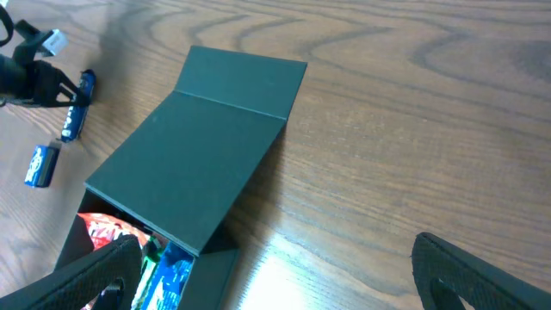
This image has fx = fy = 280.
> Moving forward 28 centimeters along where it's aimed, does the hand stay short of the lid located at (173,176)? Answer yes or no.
no
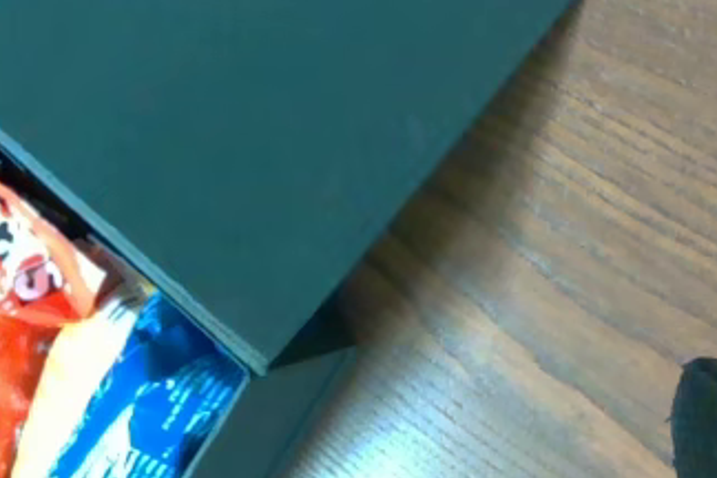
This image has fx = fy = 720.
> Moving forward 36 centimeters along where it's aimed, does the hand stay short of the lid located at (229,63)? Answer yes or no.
no
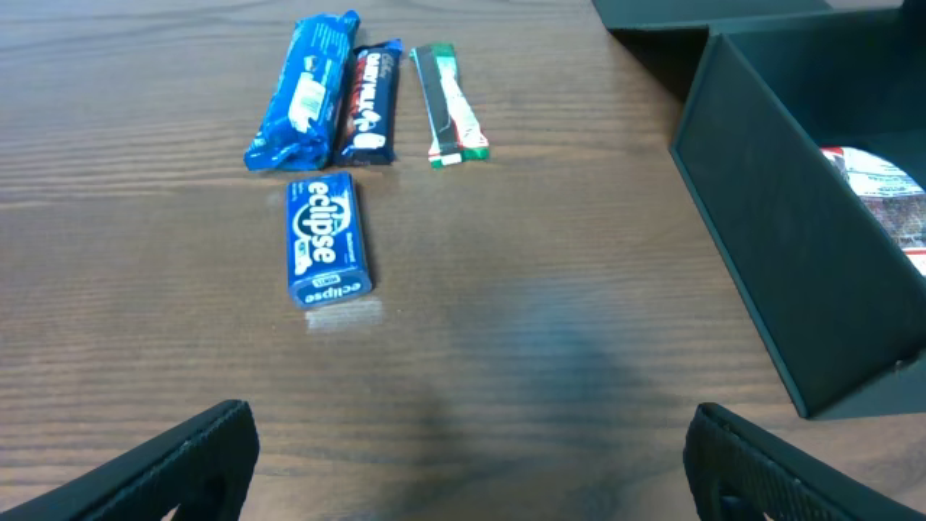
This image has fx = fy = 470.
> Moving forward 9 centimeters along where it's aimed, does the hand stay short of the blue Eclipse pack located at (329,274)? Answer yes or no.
yes
